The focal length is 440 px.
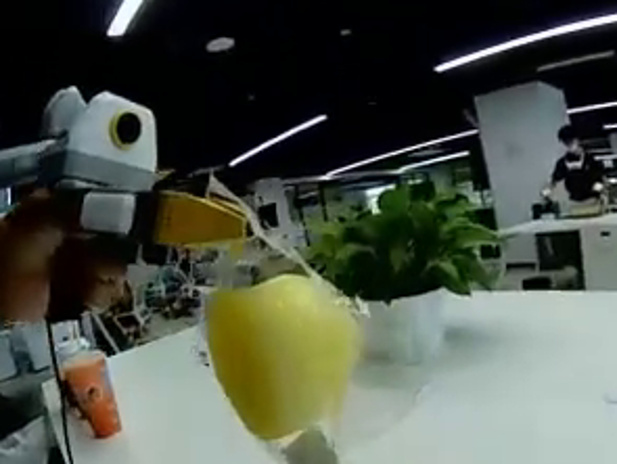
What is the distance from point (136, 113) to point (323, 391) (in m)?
0.224

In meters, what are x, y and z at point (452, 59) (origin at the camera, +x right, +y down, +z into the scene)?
(1.411, -1.854, 4.189)

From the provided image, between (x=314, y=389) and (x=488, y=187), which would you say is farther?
(x=488, y=187)

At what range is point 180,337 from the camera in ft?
5.602

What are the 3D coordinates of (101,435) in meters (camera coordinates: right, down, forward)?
(-0.419, 0.371, 0.729)

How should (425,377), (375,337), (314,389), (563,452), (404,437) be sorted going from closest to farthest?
1. (314,389)
2. (563,452)
3. (404,437)
4. (425,377)
5. (375,337)

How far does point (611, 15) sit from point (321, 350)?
167.02 inches

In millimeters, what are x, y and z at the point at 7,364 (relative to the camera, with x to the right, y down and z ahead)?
(-1607, 584, 1852)

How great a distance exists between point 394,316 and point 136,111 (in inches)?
24.43

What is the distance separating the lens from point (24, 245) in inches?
10.10

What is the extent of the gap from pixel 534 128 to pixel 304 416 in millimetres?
5719

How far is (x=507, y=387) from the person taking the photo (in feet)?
1.954

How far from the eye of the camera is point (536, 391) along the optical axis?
0.552 meters

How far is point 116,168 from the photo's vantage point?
0.276 m

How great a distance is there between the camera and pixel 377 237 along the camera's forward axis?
779mm

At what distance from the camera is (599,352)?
624 millimetres

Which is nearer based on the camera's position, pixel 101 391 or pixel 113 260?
pixel 113 260

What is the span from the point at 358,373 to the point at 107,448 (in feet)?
1.675

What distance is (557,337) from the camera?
0.755m

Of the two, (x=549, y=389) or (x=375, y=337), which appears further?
(x=375, y=337)

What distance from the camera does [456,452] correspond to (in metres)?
0.450

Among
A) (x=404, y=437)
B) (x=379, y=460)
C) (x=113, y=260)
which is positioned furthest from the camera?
(x=404, y=437)

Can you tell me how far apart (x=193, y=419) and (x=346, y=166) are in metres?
5.533
